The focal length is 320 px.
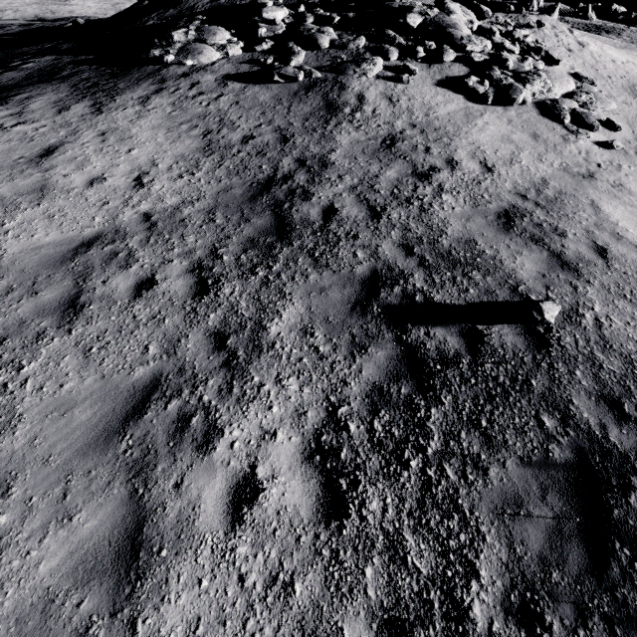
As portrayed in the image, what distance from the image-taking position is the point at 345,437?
13.6ft

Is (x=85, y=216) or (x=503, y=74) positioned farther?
(x=503, y=74)

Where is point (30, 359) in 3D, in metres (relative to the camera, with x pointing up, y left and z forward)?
(-0.62, 4.30, 4.75)

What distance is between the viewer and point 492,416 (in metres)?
4.44

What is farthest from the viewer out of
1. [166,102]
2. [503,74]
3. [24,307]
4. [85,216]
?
[503,74]

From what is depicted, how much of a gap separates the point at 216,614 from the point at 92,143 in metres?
10.8

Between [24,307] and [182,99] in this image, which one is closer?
[24,307]

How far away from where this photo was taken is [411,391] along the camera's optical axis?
466 centimetres

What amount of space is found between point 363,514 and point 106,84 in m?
15.1

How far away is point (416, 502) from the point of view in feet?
12.3

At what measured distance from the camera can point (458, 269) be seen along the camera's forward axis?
20.5ft

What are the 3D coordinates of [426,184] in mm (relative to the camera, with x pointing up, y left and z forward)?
(3402, -2744, 8094)

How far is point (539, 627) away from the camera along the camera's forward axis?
10.2ft

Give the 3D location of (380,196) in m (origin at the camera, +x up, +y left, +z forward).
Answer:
(2.95, -1.51, 7.72)

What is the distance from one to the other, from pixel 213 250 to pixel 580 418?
6.75 metres

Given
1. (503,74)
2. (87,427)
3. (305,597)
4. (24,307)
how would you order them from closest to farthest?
(305,597) < (87,427) < (24,307) < (503,74)

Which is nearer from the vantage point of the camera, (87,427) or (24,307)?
(87,427)

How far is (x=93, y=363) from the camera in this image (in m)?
4.75

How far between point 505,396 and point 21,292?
8194 millimetres

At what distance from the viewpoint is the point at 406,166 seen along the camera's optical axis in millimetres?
8586

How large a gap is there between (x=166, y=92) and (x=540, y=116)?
1291 cm

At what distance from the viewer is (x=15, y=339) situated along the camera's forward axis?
16.3ft

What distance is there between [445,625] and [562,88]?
16.9 m
